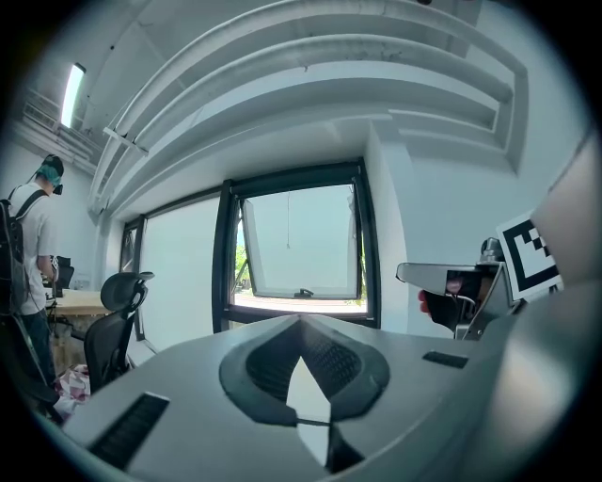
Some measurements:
### Is the distance from the camera to the spot at (180, 272) smaller than the distance from the camera to the spot at (393, 140)?
no

### I want to know how far the spot at (393, 140) is from the spot at (203, 212). Use inches.
53.9 inches

### Give the depth of the spot at (298, 266) relative to the camera. Use inches.
39.3 inches

